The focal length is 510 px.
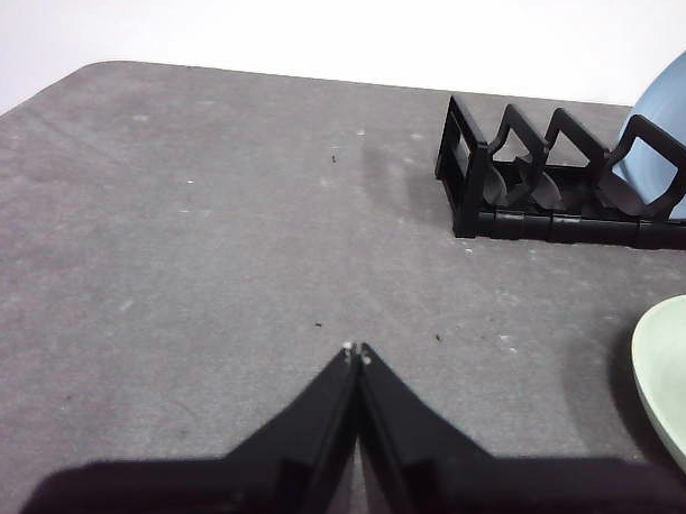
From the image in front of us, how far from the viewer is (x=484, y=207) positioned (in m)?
0.41

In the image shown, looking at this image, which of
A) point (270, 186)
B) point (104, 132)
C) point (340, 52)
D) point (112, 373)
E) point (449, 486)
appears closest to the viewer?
point (449, 486)

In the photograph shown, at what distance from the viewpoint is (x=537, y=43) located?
0.71 meters

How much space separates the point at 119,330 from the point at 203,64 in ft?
1.81

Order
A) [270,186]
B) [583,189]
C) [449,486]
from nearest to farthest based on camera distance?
[449,486], [270,186], [583,189]

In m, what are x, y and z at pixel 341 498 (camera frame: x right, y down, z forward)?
(0.000, 0.049, 0.103)

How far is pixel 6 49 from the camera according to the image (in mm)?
718

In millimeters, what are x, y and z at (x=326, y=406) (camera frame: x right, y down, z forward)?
(-3, 28, 95)

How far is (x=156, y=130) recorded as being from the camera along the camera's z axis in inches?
20.79

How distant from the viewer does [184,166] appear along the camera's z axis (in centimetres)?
46.4

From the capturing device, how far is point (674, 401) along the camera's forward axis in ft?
0.90

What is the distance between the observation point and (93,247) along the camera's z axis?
35.1 cm

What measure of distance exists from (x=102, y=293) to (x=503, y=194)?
305 millimetres

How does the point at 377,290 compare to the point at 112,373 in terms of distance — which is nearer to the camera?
the point at 112,373

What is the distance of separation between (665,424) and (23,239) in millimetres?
393

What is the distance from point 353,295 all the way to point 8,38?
0.68m

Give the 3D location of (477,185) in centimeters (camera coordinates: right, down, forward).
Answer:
(10.2, -5.4, 38.4)

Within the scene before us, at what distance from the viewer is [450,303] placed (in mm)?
333

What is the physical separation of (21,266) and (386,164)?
0.32 m

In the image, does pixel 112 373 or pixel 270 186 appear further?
pixel 270 186

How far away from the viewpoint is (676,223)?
0.41 meters

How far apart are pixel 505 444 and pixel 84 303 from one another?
247mm

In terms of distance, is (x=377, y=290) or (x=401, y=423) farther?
(x=377, y=290)
